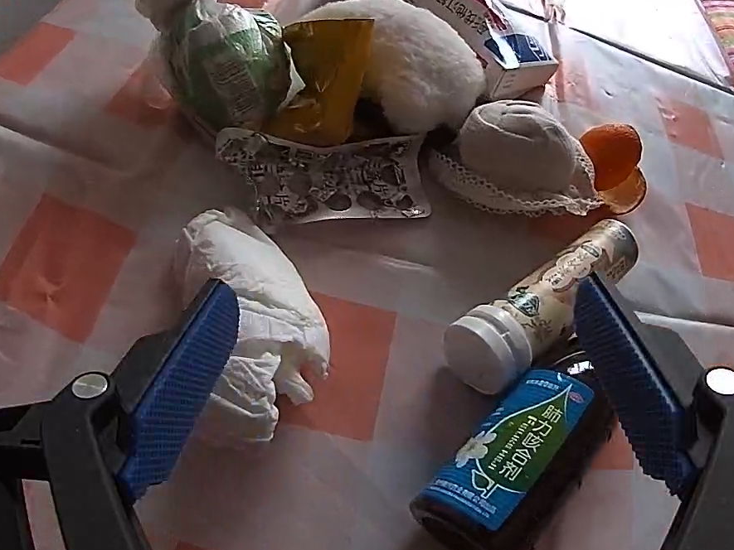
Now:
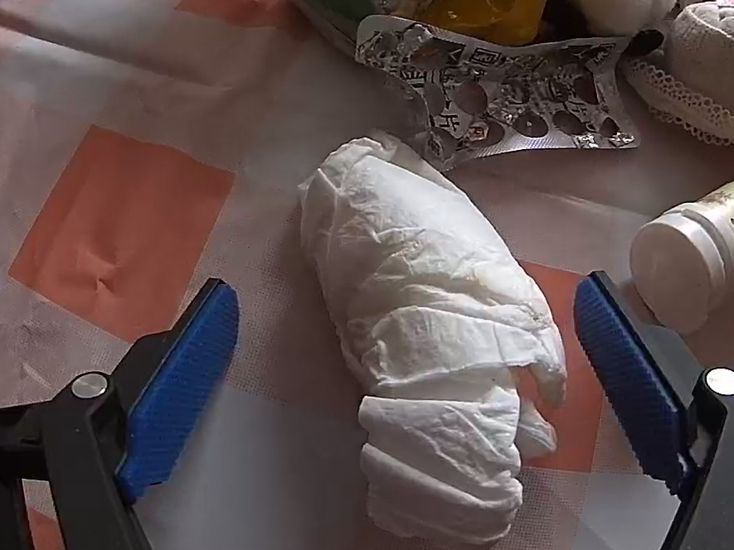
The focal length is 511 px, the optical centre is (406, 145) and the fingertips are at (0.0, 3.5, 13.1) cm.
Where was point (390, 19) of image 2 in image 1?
[238, 130]
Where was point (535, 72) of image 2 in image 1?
[348, 163]
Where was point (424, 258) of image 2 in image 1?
[234, 280]
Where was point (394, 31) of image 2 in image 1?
[242, 137]
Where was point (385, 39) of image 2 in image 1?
[236, 143]
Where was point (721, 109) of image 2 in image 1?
[495, 188]
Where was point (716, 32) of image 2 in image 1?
[491, 128]
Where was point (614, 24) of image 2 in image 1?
[409, 125]
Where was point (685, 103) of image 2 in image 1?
[467, 184]
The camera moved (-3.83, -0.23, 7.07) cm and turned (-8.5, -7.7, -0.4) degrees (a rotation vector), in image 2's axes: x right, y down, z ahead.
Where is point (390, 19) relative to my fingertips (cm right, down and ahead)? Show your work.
Match in image 1: (238, 130)
Lens distortion: too large to triangulate
Depth ≈ 14.4 cm
Right of the camera = (x - centre x) · depth / focal length = (390 - 406) · 14.4 / 511 = -0.5 cm
Down from the camera = (y - centre y) · depth / focal length = (19 - 145) · 14.4 / 511 = -3.6 cm
From the fingertips = (right, down, depth) - fingertips = (-0.5, -3.6, 14.4) - (0.0, 3.5, 13.1) = (-0.5, -7.1, 1.3) cm
Between the fingers? no
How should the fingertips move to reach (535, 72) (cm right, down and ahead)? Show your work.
Match in image 1: (348, 163)
Lens distortion: small
Without the rotation = (348, 163) rotated by (8.5, 7.7, 0.4) degrees = (417, 87)
Parallax in x = 417 - 535 = -118 px
Pixels from centre = 417 - 406 = 11 px
Depth = (focal length · move right - pixels from centre · move ahead) / parallax = (511 · (-3.83) - 11 · 7.07) / (-118) = (-1957.13 - 77.77) / (-118) = -2034.9 / (-118) = 17.2 cm
Right of the camera = (x - centre x) · depth / focal length = (535 - 406) · 17.2 / 511 = 4.3 cm
Down from the camera = (y - centre y) · depth / focal length = (72 - 145) · 17.2 / 511 = -2.5 cm
From the fingertips = (right, down, depth) - fingertips = (4.3, -2.5, 17.2) - (0.0, 3.5, 13.1) = (4.3, -6.0, 4.1) cm
Between the fingers? no
